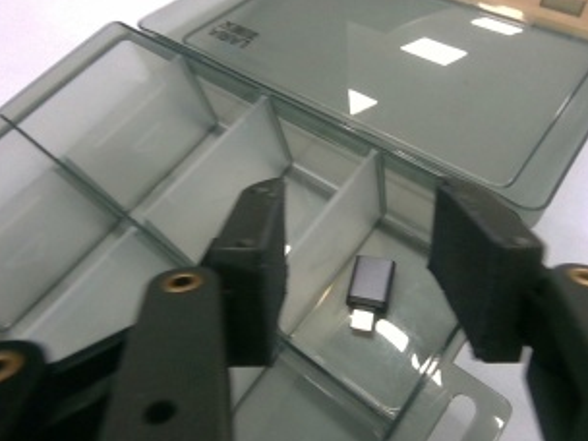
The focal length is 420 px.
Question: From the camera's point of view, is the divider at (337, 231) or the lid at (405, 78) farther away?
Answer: I'd go with the lid.

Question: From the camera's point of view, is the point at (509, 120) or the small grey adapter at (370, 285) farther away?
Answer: I'd go with the point at (509, 120).

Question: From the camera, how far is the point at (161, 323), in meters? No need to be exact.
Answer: It's about 0.06 meters away.

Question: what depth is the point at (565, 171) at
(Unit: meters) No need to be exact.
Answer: Somewhere near 0.16 meters.

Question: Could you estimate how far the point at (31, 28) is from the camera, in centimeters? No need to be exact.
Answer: It's roughly 29 centimeters from the lens.

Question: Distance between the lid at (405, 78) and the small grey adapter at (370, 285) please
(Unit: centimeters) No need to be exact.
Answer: I'd say 11 centimeters.

